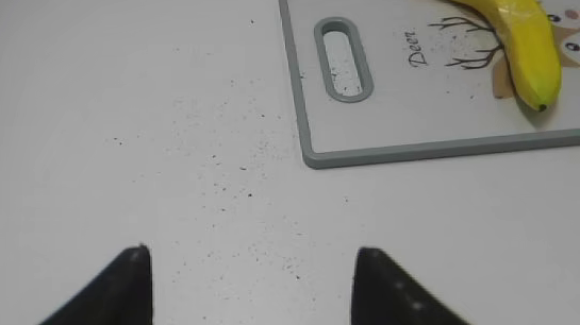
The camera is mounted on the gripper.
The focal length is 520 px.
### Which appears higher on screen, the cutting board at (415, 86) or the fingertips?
the cutting board at (415, 86)

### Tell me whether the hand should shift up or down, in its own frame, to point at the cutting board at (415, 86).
down

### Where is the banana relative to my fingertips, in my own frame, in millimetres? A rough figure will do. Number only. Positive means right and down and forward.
(+221, -22, +342)

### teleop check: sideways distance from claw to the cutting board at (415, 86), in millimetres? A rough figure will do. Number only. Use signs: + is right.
+140

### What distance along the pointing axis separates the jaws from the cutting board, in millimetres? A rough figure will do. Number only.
326

